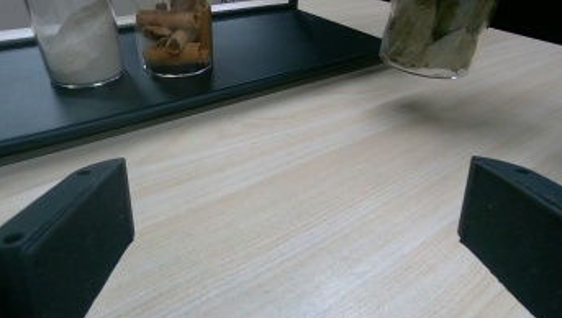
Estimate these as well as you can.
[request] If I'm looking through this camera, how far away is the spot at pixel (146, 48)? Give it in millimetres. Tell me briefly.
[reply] Relative to the camera, the spot at pixel (146, 48) sits at a depth of 285 millimetres.
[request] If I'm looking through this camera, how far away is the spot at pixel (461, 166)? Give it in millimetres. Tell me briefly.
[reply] Relative to the camera, the spot at pixel (461, 166) sits at a depth of 230 millimetres.
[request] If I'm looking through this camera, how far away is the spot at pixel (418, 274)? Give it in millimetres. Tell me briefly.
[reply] Relative to the camera, the spot at pixel (418, 274) sits at a depth of 159 millimetres.
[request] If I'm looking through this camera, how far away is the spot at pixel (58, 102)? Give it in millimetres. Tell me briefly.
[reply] Relative to the camera, the spot at pixel (58, 102) sits at a depth of 249 millimetres.
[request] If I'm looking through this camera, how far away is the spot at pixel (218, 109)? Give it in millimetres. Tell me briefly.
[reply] Relative to the camera, the spot at pixel (218, 109) sits at a depth of 271 millimetres.
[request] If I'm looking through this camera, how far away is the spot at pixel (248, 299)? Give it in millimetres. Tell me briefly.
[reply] Relative to the camera, the spot at pixel (248, 299) sits at a depth of 142 millimetres.
